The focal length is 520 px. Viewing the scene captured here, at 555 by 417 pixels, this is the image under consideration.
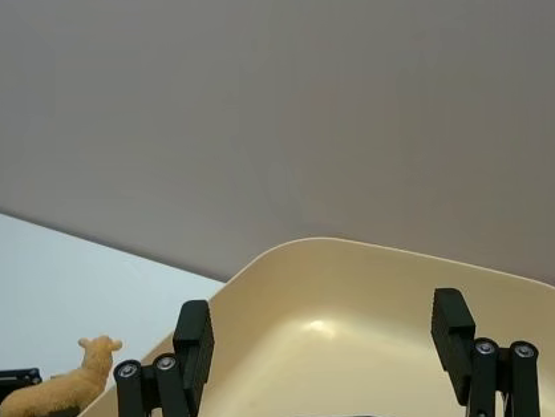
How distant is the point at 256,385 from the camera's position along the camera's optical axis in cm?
40.9

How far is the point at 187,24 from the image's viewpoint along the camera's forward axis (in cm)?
41.0

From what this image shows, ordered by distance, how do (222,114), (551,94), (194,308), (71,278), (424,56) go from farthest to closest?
(71,278), (222,114), (424,56), (551,94), (194,308)

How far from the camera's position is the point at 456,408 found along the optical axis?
1.186 ft

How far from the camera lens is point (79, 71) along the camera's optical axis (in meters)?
0.517

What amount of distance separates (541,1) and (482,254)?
0.554 ft

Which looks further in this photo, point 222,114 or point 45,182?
point 45,182

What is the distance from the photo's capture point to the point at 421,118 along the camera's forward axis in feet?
1.100

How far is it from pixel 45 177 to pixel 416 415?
517mm

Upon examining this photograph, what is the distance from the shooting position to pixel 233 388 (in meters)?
0.402

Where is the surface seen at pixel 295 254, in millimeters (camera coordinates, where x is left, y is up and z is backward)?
(-15, -38, -431)

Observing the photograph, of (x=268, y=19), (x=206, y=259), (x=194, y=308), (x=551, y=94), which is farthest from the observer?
(x=206, y=259)

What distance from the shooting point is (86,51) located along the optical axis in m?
0.494

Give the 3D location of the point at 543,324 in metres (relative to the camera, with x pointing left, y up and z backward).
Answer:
(-0.174, -0.076, -0.329)

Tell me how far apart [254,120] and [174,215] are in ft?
0.560

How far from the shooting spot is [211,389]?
39.1cm

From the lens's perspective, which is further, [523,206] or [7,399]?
[7,399]

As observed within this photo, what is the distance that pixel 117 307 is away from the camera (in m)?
0.555

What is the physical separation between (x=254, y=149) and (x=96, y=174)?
241mm

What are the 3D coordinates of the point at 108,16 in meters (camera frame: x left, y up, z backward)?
(0.145, 0.166, -0.455)

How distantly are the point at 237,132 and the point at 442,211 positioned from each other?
0.180 m

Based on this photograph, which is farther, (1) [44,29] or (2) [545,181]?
(1) [44,29]

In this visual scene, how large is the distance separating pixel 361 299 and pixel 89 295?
0.316 meters
